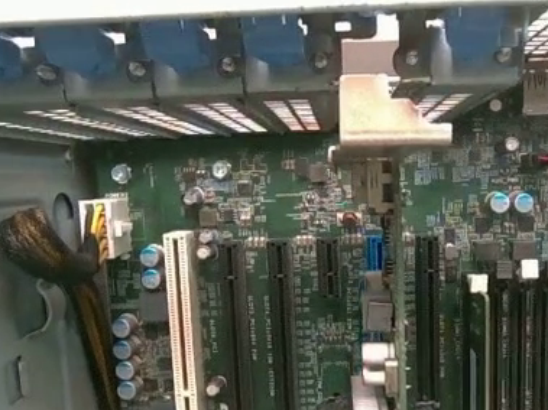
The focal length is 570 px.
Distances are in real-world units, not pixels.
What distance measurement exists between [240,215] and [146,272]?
0.04 metres

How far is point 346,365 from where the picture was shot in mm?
240

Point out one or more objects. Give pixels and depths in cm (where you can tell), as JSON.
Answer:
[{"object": "green motherboard", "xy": [521, 279], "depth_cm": 21.4}, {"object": "gpu", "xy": [376, 377]}]

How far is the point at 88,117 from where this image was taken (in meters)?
0.17

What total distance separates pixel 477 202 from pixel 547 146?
0.04 meters

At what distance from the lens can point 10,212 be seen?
0.20 m

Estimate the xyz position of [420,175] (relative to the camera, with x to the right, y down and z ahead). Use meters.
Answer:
(0.061, -0.012, 0.233)

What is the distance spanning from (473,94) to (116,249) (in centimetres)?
14.9

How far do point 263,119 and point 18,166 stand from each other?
0.285 feet

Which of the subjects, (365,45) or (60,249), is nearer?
(365,45)

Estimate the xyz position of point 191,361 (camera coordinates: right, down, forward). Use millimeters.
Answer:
(-33, 64, 233)

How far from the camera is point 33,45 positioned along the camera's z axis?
133mm

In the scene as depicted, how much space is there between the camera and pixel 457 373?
23.3 centimetres

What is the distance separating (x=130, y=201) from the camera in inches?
9.76

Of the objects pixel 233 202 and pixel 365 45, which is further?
pixel 233 202

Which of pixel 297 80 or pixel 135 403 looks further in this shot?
pixel 135 403

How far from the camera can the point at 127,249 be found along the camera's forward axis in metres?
0.24

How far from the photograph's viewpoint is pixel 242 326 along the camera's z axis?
0.24 metres
